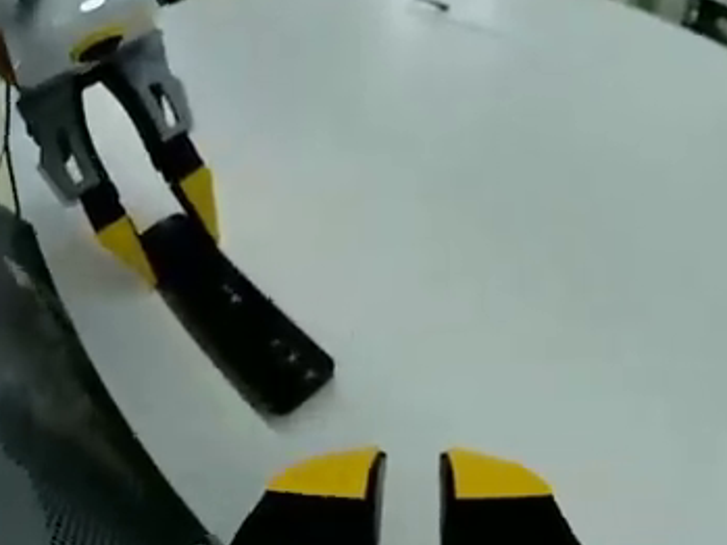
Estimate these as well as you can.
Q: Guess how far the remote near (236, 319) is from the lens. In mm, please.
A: The remote near (236, 319) sits about 214 mm away.
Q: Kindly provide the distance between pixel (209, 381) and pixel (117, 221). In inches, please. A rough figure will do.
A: My estimate is 4 in.
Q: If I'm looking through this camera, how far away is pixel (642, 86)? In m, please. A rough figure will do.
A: I'd say 0.43 m.
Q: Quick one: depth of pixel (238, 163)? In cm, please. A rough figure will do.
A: Somewhere near 32 cm.
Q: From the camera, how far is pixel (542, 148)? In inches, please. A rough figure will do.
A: That's 13 in.
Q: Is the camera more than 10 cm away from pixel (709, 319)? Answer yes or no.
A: yes
